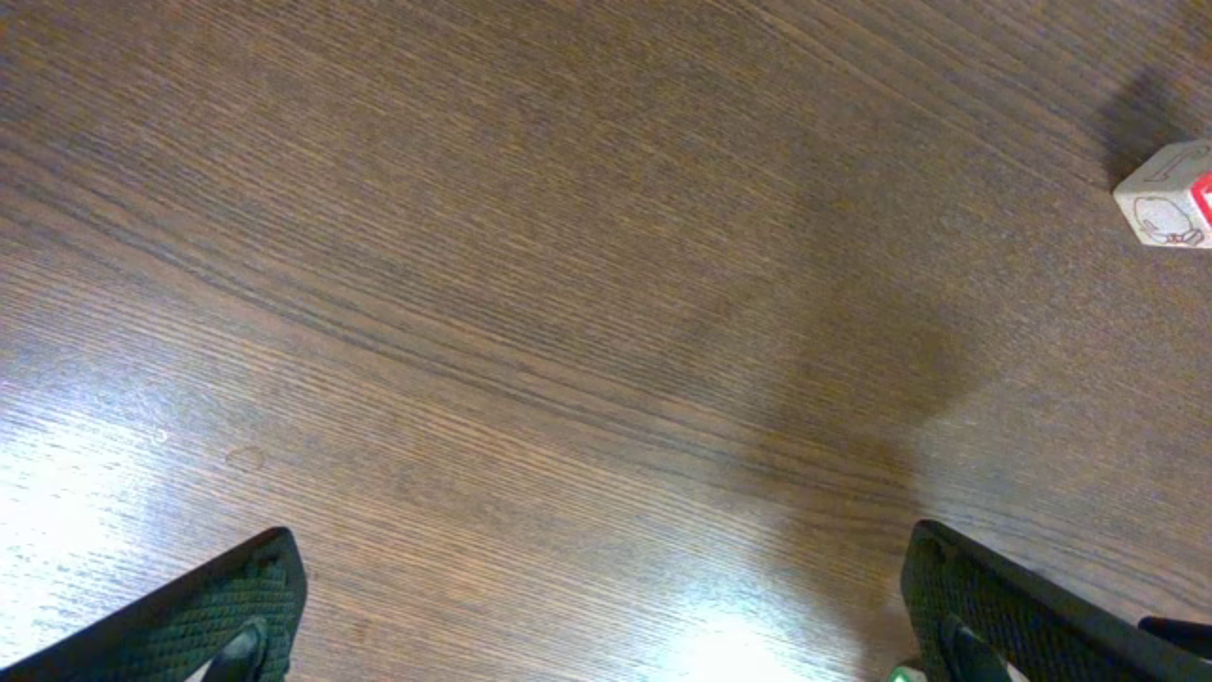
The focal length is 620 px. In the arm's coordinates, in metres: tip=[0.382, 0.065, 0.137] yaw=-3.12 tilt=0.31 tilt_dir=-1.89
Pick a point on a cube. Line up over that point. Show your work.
Cube: pixel (1163, 196)
Spot straight below the gripper: (564, 365)
Gap right in the picture ~ 0.226 m
Gap up in the picture ~ 0.068 m
Picture right, in the arm's axes = (cos(yaw), sin(yaw)) = (cos(-3.12), sin(-3.12)) = (-1.000, -0.022)
Picture up, in the arm's axes = (-sin(yaw), cos(yaw)) = (0.022, -1.000)
Move = gap right * picture right + gap up * picture up = 0.226 * (-1.000, -0.022) + 0.068 * (0.022, -1.000) = (-0.225, -0.073) m
Target = tip + move = (0.382, 0.065) + (-0.225, -0.073) = (0.157, -0.008) m
Length of the move = sqrt((-0.225)**2 + (-0.073)**2) = 0.237 m
Lined up already (within 0.02 m)? 0.237 >= 0.02, so no
